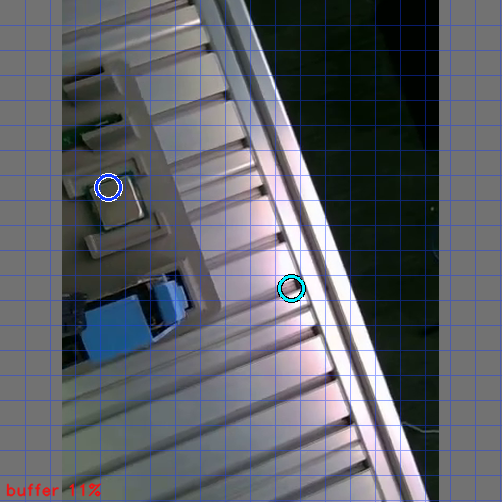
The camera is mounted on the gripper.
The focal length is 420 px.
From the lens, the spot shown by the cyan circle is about 13 in away.
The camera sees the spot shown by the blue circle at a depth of 12 in.
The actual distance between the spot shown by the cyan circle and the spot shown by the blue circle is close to 6 in.
